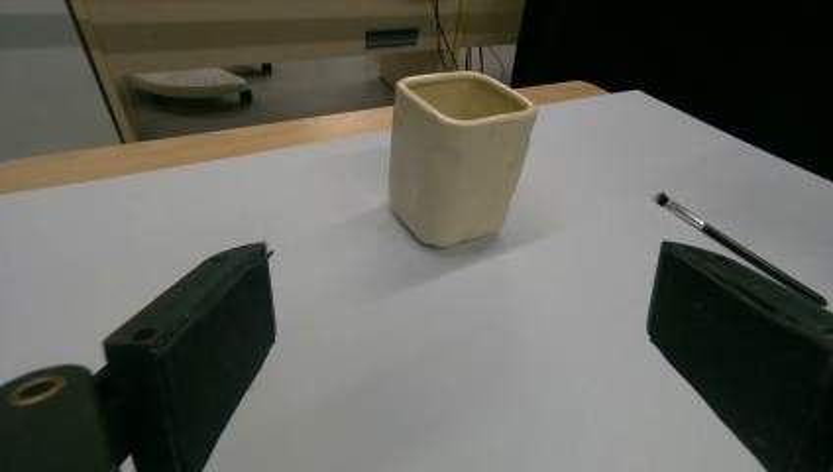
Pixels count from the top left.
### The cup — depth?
27 cm

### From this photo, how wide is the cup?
10 cm

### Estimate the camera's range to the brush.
37 cm

